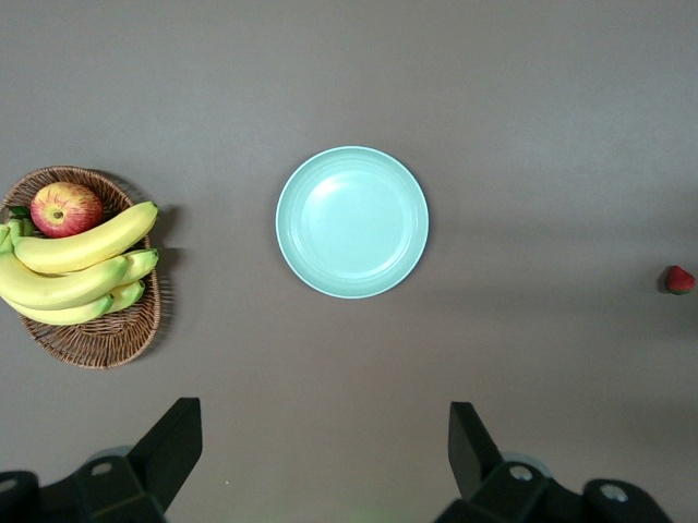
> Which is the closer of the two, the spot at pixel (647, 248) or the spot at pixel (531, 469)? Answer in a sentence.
The spot at pixel (531, 469) is nearer the lens.
